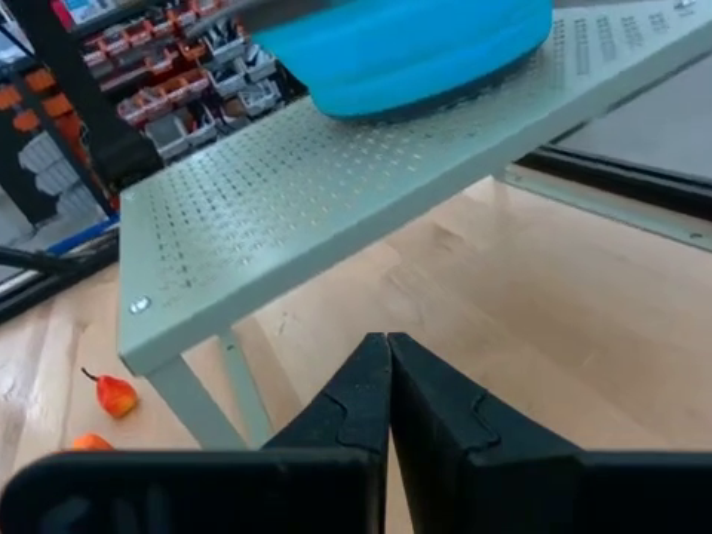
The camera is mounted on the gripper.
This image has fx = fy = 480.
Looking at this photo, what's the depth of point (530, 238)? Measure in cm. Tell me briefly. About 38.9 centimeters from the camera.
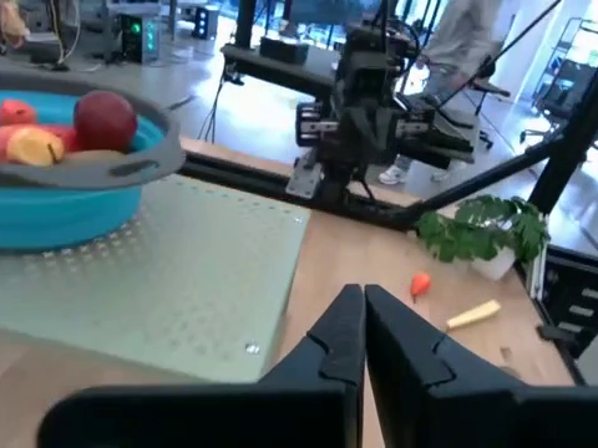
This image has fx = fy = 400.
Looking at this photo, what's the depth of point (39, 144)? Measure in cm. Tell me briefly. About 28.2 centimeters from the camera.
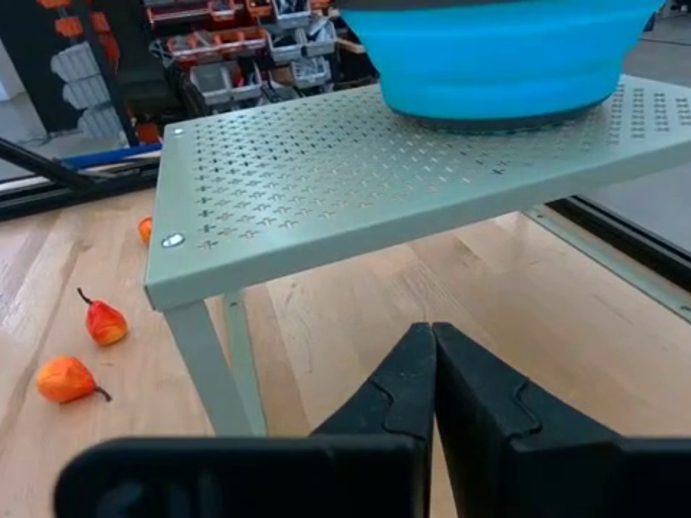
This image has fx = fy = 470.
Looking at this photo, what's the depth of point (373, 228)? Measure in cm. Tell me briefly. About 18.1 centimeters from the camera.
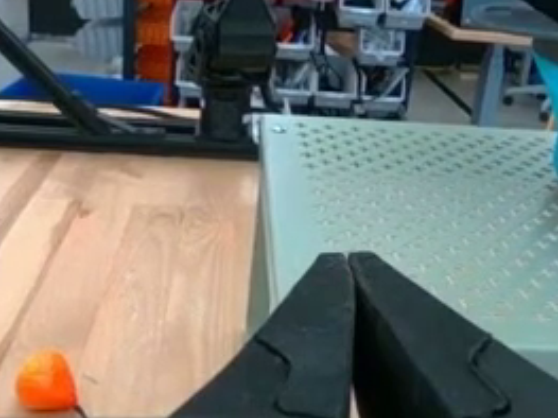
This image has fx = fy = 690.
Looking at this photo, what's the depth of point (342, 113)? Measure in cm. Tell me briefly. About 250.0 centimeters from the camera.
